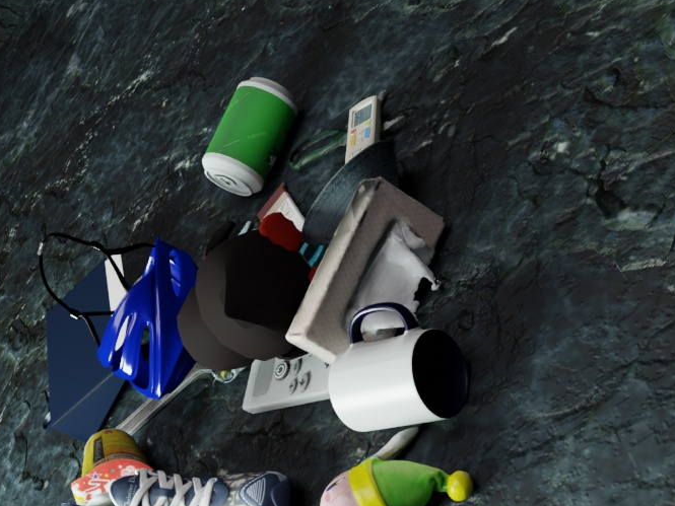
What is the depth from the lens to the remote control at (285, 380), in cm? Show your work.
Opposite edges: (245, 390), (328, 376)
Actual size across the line of sight ~ 9.0 cm
Size in pixels = sqrt((328 - 245)**2 + (390 - 376)**2) = 84 px
Focal length ~ 930 px
Distance from the camera = focal length * actual size / size in pixels = 930 * 9.0 / 84 = 99.6 cm
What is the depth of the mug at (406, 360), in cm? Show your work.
Opposite edges: (329, 368), (469, 369)
Actual size across the line of sight ~ 12.5 cm
Size in pixels = sqrt((469 - 329)**2 + (369 - 368)**2) = 140 px
Distance from the camera = focal length * actual size / size in pixels = 930 * 12.5 / 140 = 83.0 cm
